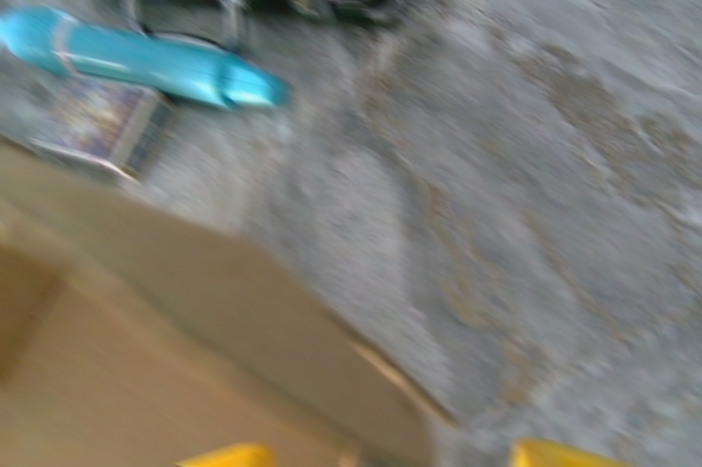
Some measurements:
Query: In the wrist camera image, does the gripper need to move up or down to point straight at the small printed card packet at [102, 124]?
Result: up
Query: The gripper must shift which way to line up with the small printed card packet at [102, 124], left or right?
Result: left
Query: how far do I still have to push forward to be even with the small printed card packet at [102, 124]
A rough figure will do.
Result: 263mm
